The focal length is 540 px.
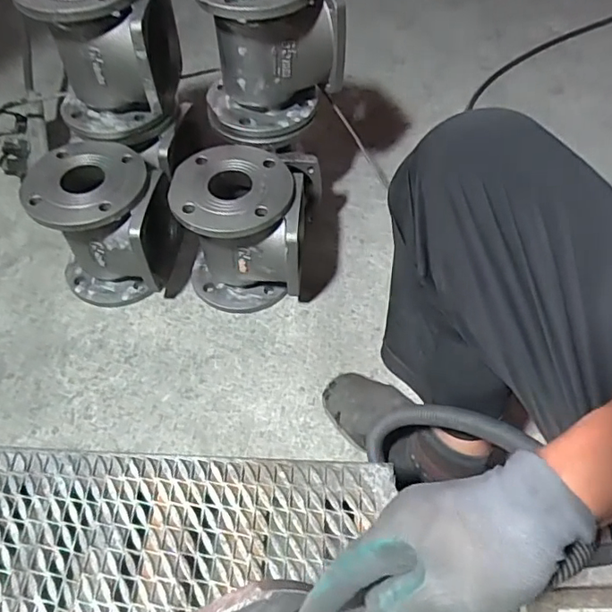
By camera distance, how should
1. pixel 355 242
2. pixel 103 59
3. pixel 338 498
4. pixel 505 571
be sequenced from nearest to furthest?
pixel 505 571 < pixel 338 498 < pixel 103 59 < pixel 355 242

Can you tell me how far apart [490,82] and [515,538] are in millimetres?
1044

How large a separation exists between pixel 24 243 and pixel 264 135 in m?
0.494

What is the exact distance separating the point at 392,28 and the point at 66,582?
1147mm

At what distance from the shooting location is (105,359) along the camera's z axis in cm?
83.2

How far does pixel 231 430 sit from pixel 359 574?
46.4 centimetres

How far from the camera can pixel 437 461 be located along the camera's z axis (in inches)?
24.18

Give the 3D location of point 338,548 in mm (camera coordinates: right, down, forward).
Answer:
(30, 223, 500)

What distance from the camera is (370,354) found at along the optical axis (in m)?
0.833

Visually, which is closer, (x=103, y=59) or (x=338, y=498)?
(x=338, y=498)

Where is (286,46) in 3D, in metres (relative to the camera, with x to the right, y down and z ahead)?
(-0.026, -0.343, 0.719)

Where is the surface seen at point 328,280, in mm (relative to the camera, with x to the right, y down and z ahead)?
(38, -43, 911)

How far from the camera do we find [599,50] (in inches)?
46.27

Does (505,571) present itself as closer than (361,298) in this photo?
Yes

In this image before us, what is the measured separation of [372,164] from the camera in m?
1.043

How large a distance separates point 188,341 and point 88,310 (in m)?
0.182

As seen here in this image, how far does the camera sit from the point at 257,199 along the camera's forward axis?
746 millimetres

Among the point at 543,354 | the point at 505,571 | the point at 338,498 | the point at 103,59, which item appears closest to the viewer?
the point at 505,571

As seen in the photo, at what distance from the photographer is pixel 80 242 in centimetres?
80.5

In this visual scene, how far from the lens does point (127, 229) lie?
2.504ft

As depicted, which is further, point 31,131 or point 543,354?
point 31,131

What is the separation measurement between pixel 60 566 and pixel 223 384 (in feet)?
1.142

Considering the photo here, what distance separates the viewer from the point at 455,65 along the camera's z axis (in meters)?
1.132
